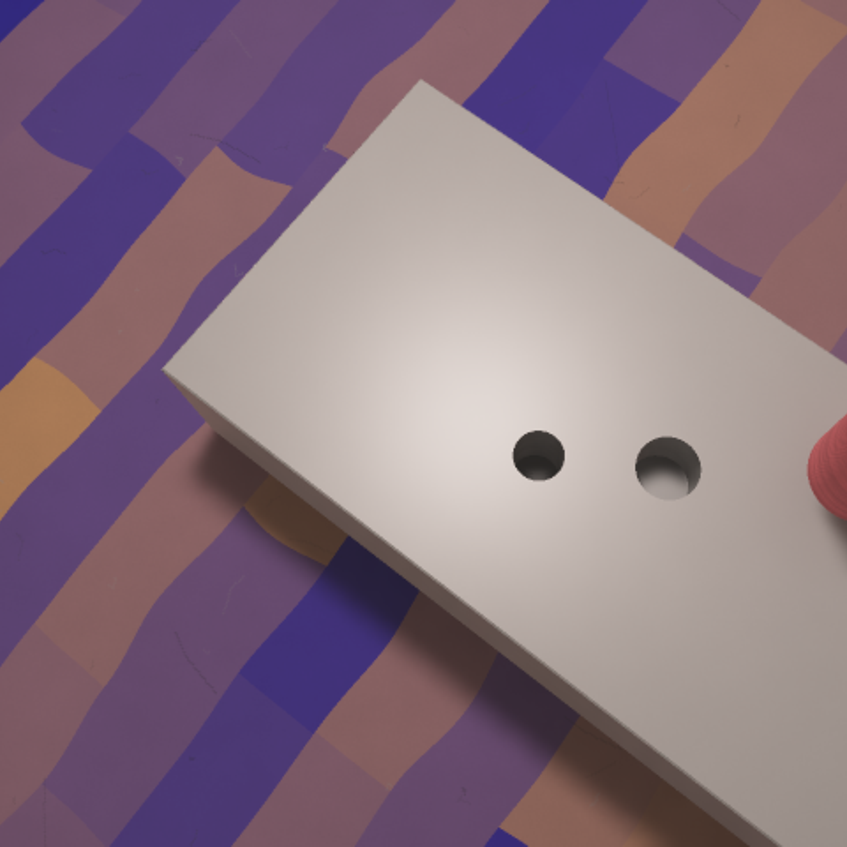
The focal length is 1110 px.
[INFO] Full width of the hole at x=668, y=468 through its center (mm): 15
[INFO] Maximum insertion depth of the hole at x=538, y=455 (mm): 22
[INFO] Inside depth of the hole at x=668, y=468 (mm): 17
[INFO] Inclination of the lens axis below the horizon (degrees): 73
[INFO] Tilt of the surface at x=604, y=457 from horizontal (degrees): 0
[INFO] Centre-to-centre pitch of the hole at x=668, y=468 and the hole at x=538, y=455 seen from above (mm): 30
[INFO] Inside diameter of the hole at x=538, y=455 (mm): 12
